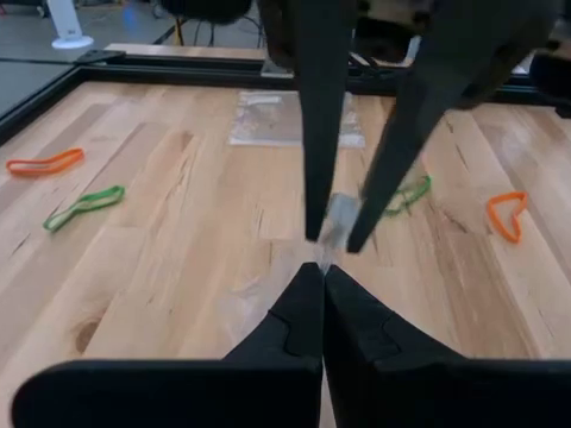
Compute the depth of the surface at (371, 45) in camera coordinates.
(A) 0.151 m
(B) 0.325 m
(A)
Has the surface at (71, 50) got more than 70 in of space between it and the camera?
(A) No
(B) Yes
(B)
